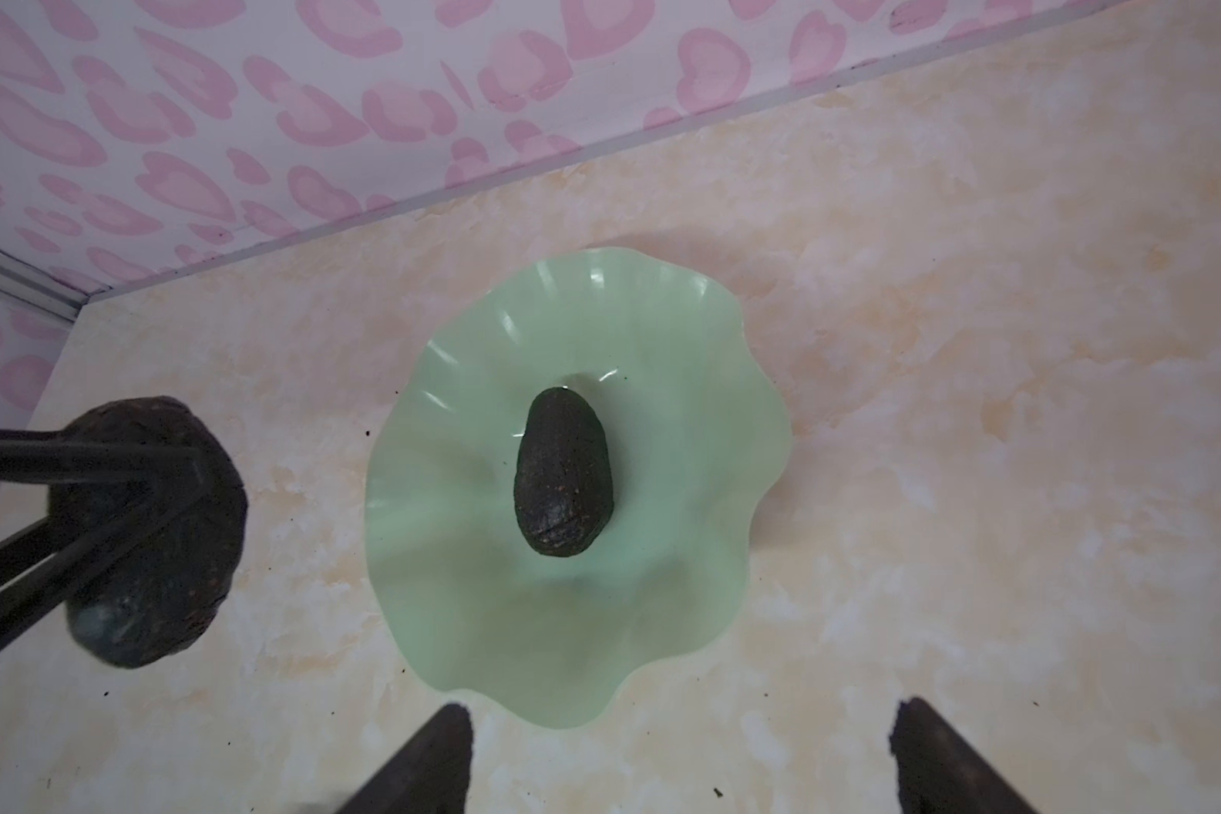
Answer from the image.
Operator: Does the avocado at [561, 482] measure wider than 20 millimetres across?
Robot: Yes
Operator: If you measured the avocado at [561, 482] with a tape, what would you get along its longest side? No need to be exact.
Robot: 88 millimetres
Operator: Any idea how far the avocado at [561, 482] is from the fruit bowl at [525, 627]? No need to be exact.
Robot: 70 millimetres
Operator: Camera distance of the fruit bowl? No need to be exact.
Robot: 261 millimetres
